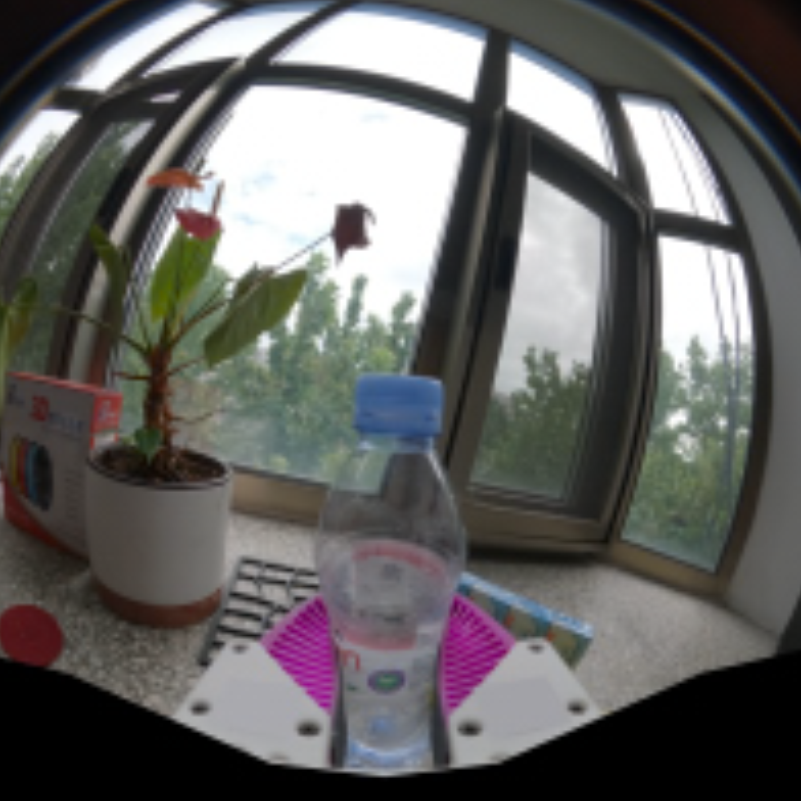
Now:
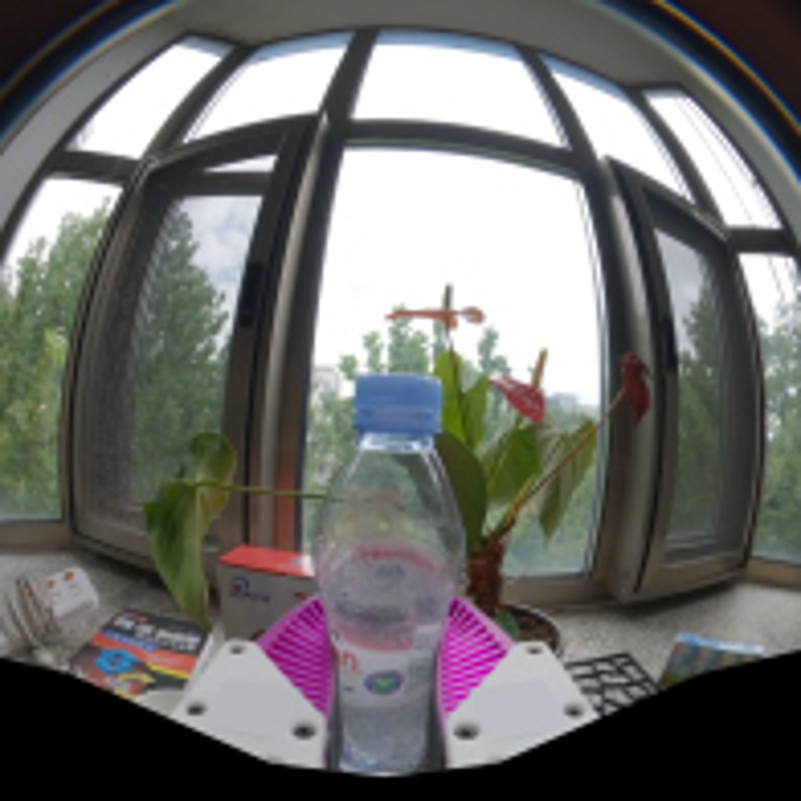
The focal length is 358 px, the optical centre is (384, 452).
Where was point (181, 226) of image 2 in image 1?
[103, 145]
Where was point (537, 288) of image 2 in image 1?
[371, 203]
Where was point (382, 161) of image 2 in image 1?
[275, 97]
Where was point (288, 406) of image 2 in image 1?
[116, 287]
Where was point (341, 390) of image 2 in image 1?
hidden
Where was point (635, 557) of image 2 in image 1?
hidden
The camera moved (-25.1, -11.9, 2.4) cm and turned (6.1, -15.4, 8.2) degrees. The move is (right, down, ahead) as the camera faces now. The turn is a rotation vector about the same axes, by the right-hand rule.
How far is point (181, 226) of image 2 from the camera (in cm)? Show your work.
Same point in image 1: (103, 145)
Lens distortion: too large to triangulate
Depth: about 66.8 cm
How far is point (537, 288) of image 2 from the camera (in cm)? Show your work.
Same point in image 1: (371, 203)
Lens distortion: too large to triangulate
Depth: about 66.2 cm
